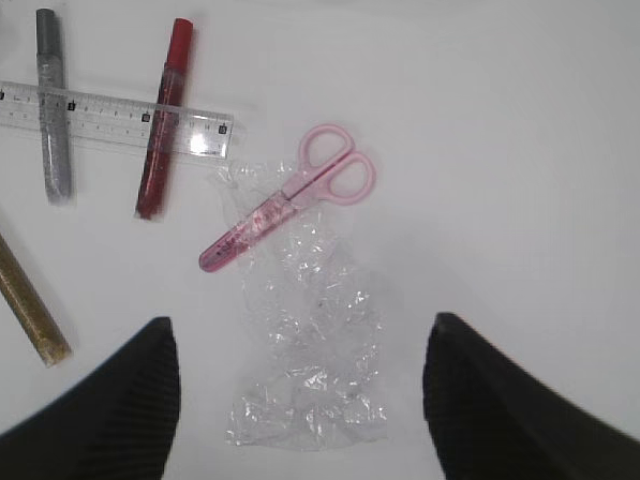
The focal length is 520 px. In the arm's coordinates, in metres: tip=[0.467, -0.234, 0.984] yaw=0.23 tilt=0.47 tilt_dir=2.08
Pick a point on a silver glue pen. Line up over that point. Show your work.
Silver glue pen: at (49, 63)
Spot straight below the gripper: (337, 271)
Offset right in the picture ≈ -0.187 m
Offset up in the picture ≈ 0.134 m
Picture right, in the arm's axes = (cos(yaw), sin(yaw)) = (cos(0.23), sin(0.23)) = (0.974, 0.228)
Picture up, in the arm's axes = (-sin(yaw), cos(yaw)) = (-0.228, 0.974)
Move = offset right × picture right + offset up × picture up = -0.187 × (0.974, 0.228) + 0.134 × (-0.228, 0.974) = (-0.213, 0.088) m
Goal = tip + move = (0.467, -0.234) + (-0.213, 0.088) = (0.254, -0.146) m
Distance to move = √((-0.213)² + 0.088²) = 0.230 m
Already lined up (within 0.02 m)? 0.230 ≥ 0.02, so no
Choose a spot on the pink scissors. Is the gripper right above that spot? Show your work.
Pink scissors: at (309, 185)
Spot straight below the gripper: (337, 271)
Offset right in the picture ≈ -0.018 m
Offset up in the picture ≈ 0.052 m
Picture right, in the arm's axes = (cos(yaw), sin(yaw)) = (cos(0.23), sin(0.23)) = (0.974, 0.228)
Picture up, in the arm's axes = (-sin(yaw), cos(yaw)) = (-0.228, 0.974)
Move = offset right × picture right + offset up × picture up = -0.018 × (0.974, 0.228) + 0.052 × (-0.228, 0.974) = (-0.029, 0.047) m
Goal = tip + move = (0.467, -0.234) + (-0.029, 0.047) = (0.438, -0.187) m
Distance to move = √((-0.029)² + 0.047²) = 0.055 m
Lined up (within 0.02 m)? 0.055 ≥ 0.02, so no
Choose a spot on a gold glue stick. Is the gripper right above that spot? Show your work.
Gold glue stick: at (6, 272)
Spot straight below the gripper: (337, 271)
Offset right in the picture ≈ -0.208 m
Offset up in the picture ≈ -0.001 m
Picture right, in the arm's axes = (cos(yaw), sin(yaw)) = (cos(0.23), sin(0.23)) = (0.974, 0.228)
Picture up, in the arm's axes = (-sin(yaw), cos(yaw)) = (-0.228, 0.974)
Move = offset right × picture right + offset up × picture up = -0.208 × (0.974, 0.228) + (-0.001) × (-0.228, 0.974) = (-0.202, -0.048) m
Goal = tip + move = (0.467, -0.234) + (-0.202, -0.048) = (0.265, -0.282) m
Distance to move = √((-0.202)² + (-0.048)²) = 0.208 m
Lined up (within 0.02 m)? 0.208 ≥ 0.02, so no
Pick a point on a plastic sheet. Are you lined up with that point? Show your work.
Plastic sheet: at (312, 401)
Spot straight below the gripper: (337, 271)
Offset right in the picture ≈ -0.016 m
Offset up in the picture ≈ -0.076 m
Picture right, in the arm's axes = (cos(yaw), sin(yaw)) = (cos(0.23), sin(0.23)) = (0.974, 0.228)
Picture up, in the arm's axes = (-sin(yaw), cos(yaw)) = (-0.228, 0.974)
Move = offset right × picture right + offset up × picture up = -0.016 × (0.974, 0.228) + (-0.076) × (-0.228, 0.974) = (0.002, -0.078) m
Goal = tip + move = (0.467, -0.234) + (0.002, -0.078) = (0.469, -0.312) m
Distance to move = √(0.002² + (-0.078)²) = 0.078 m
Lined up (within 0.02 m)? 0.078 ≥ 0.02, so no
